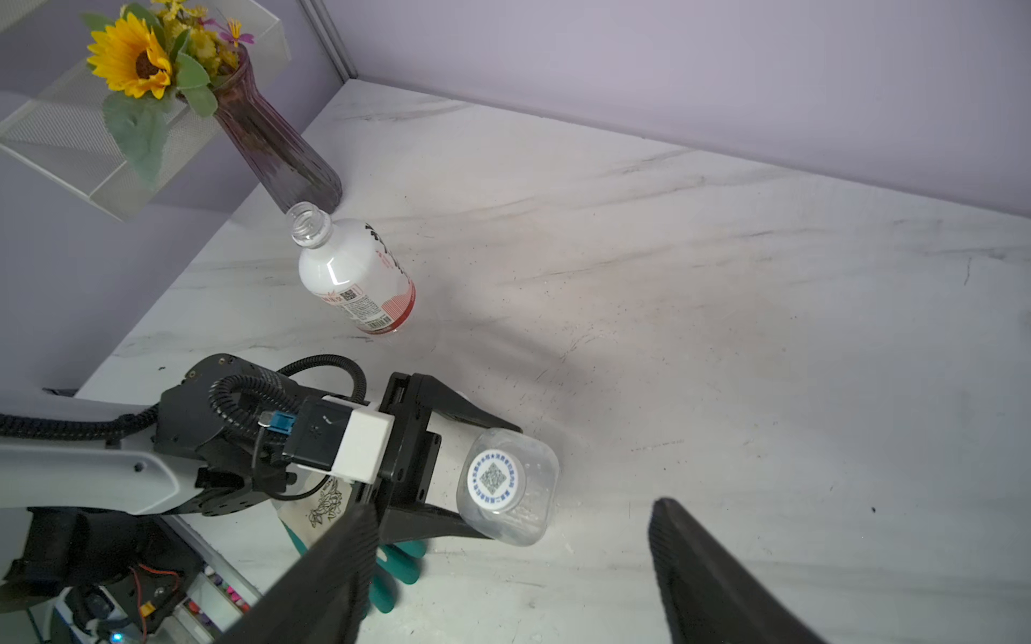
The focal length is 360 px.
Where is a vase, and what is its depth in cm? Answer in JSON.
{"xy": [295, 173], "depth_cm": 53.5}
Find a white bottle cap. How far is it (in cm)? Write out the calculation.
Position in the image: (495, 479)
Edges: (468, 473), (523, 487)
Apparent size = sqrt((523 - 468)^2 + (487 - 473)^2) = 57 px
Physical size ≈ 3.2 cm
Distance = focal length * physical size / apparent size = 360 * 3.2 / 57 = 20.2 cm
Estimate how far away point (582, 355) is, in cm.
43.0
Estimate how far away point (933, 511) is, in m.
0.32
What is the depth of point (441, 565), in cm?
36.5
